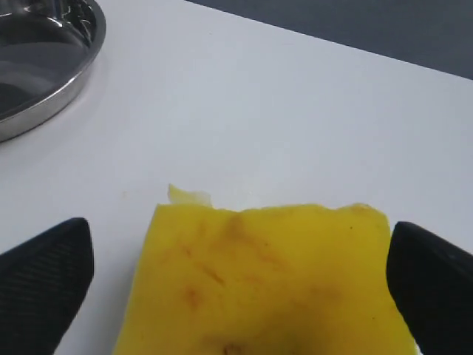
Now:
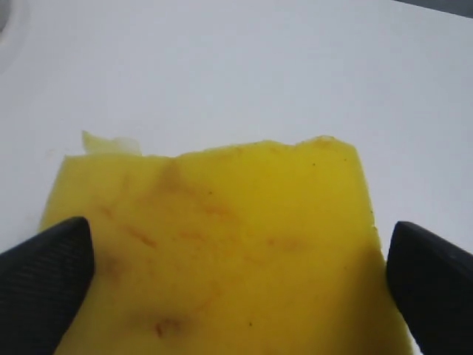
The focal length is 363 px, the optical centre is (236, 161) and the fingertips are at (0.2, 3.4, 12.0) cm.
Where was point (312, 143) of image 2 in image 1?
[350, 209]
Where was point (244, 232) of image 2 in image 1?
[292, 280]
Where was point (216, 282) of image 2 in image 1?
[269, 318]
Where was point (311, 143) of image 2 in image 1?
[349, 209]
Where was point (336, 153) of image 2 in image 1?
[370, 219]
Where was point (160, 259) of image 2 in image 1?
[225, 294]
